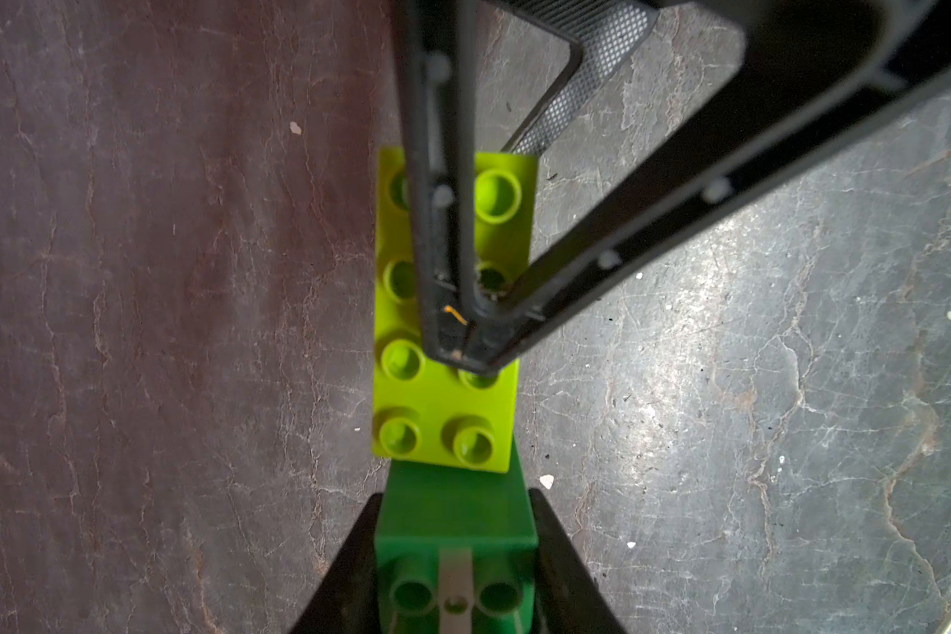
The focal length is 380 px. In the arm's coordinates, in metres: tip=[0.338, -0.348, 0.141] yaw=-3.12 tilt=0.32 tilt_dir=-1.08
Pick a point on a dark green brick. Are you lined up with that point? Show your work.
Dark green brick: at (457, 510)
Where the gripper would land: (455, 510)
Offset right in the picture ≈ 0.003 m
Offset up in the picture ≈ 0.013 m
Picture right, in the arm's axes = (cos(yaw), sin(yaw)) = (cos(-3.12), sin(-3.12)) = (-1.000, -0.022)
Picture up, in the arm's axes = (-sin(yaw), cos(yaw)) = (0.022, -1.000)
Move = offset right × picture right + offset up × picture up = 0.003 × (-1.000, -0.022) + 0.013 × (0.022, -1.000) = (-0.003, -0.013) m
Goal = tip + move = (0.338, -0.348) + (-0.003, -0.013) = (0.335, -0.361) m
Length of the move = √((-0.003)² + (-0.013)²) = 0.013 m
Lined up (within 0.02 m)? 0.013 < 0.02, so yes
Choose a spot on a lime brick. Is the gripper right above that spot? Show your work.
Lime brick: at (445, 393)
Where the gripper would land: (455, 510)
Offset right in the picture ≈ 0.000 m
Offset up in the picture ≈ 0.033 m
Picture right, in the arm's axes = (cos(yaw), sin(yaw)) = (cos(-3.12), sin(-3.12)) = (-1.000, -0.022)
Picture up, in the arm's axes = (-sin(yaw), cos(yaw)) = (0.022, -1.000)
Move = offset right × picture right + offset up × picture up = 0.000 × (-1.000, -0.022) + 0.033 × (0.022, -1.000) = (0.001, -0.033) m
Goal = tip + move = (0.338, -0.348) + (0.001, -0.033) = (0.339, -0.381) m
Length of the move = √(0.001² + (-0.033)²) = 0.033 m
Lined up (within 0.02 m)? 0.033 ≥ 0.02, so no
